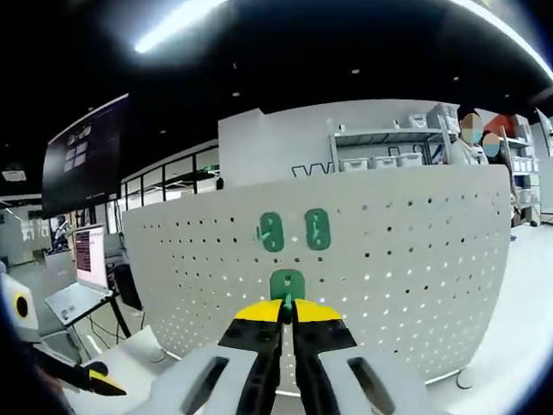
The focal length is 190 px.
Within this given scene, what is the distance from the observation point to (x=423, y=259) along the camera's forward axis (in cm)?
16.0

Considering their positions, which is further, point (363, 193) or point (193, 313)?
point (193, 313)

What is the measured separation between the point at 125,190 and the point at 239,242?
6.66 metres

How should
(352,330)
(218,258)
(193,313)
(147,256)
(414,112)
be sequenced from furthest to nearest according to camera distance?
(414,112), (147,256), (193,313), (218,258), (352,330)

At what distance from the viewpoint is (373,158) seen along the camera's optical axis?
1.92 m

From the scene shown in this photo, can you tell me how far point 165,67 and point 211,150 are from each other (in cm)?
223.1

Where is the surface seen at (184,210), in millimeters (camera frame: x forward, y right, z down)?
(255, -133, 4)

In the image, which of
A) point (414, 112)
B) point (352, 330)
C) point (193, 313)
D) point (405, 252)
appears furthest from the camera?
point (414, 112)

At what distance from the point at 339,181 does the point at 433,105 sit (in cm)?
346.7

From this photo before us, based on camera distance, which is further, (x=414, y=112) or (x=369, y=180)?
(x=414, y=112)

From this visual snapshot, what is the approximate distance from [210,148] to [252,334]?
4.10 m

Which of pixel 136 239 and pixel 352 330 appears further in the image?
pixel 136 239

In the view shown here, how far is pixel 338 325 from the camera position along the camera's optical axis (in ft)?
0.23

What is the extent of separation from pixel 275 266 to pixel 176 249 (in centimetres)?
16.5

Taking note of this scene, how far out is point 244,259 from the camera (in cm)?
22.8

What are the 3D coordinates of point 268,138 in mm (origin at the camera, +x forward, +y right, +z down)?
(2704, -119, -1016)

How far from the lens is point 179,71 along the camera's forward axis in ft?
5.48

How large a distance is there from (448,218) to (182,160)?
15.163 ft

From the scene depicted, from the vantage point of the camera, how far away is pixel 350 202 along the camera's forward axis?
0.18m

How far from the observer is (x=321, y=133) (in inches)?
99.37

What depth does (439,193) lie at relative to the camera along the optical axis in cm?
15.2

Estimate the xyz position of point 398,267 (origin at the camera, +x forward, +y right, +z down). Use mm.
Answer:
(171, 132, 65)

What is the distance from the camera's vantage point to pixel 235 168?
2804 mm
